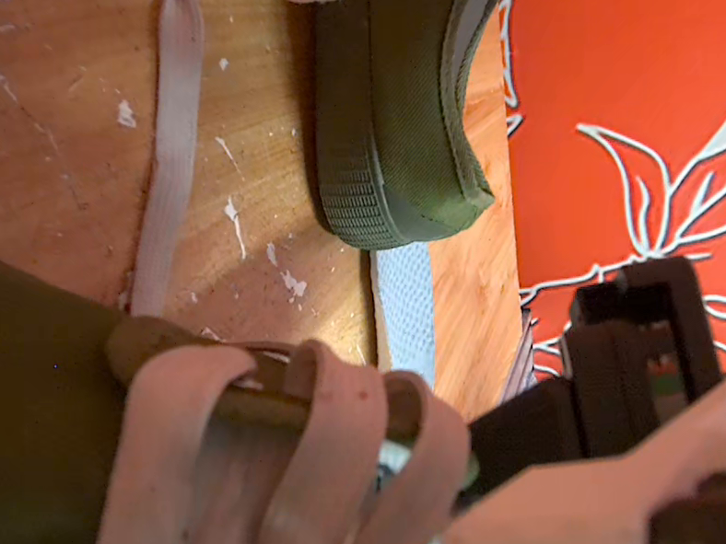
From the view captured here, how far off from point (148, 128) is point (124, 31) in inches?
0.97

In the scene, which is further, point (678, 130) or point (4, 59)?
point (678, 130)

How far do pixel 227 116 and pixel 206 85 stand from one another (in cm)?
1.3

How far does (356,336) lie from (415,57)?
0.13 m

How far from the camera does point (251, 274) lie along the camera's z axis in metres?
0.22

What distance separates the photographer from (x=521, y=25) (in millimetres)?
681

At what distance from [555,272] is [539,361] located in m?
0.12

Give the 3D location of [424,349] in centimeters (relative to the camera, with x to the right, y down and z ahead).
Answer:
(3.6, 4.3, 36.8)

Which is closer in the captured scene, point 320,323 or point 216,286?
point 216,286

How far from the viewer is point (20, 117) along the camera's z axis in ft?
0.47

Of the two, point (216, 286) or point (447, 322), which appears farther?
point (447, 322)

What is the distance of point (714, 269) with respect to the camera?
2.248 feet

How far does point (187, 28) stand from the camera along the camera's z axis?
0.639ft

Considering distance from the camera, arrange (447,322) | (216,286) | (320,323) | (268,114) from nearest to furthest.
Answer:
(216,286) < (268,114) < (320,323) < (447,322)

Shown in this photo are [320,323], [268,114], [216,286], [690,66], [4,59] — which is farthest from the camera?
[690,66]

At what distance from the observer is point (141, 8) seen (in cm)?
17.6

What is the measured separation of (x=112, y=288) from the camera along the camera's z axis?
0.543 feet

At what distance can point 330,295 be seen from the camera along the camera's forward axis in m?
0.28

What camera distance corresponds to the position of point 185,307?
0.630 feet

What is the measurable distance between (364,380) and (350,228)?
0.581 feet

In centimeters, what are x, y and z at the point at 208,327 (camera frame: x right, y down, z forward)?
(-5.1, 1.7, 20.2)

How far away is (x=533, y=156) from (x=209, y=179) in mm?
582

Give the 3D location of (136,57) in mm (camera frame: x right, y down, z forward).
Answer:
(-64, -56, 174)
